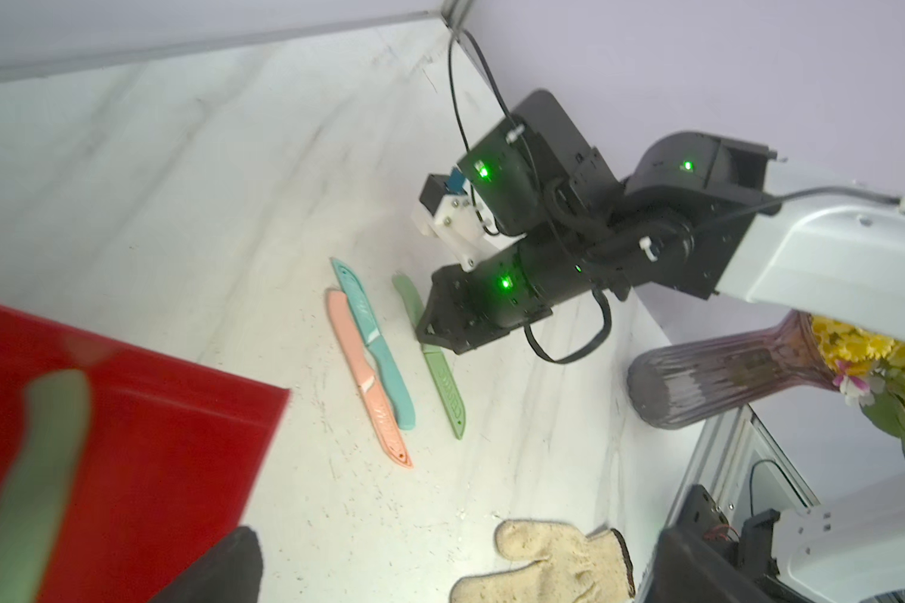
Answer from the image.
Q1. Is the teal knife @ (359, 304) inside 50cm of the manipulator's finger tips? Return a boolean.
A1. True

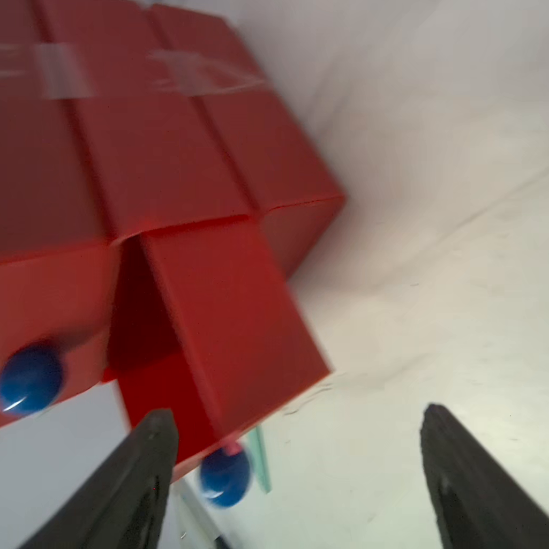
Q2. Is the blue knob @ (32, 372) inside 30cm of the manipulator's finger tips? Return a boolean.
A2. True

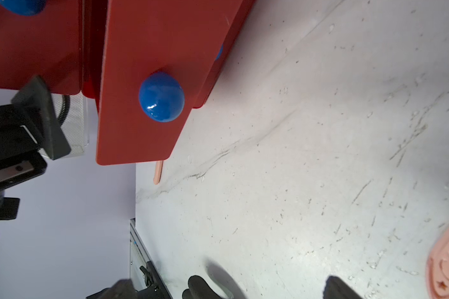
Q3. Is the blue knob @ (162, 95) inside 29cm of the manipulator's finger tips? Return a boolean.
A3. True

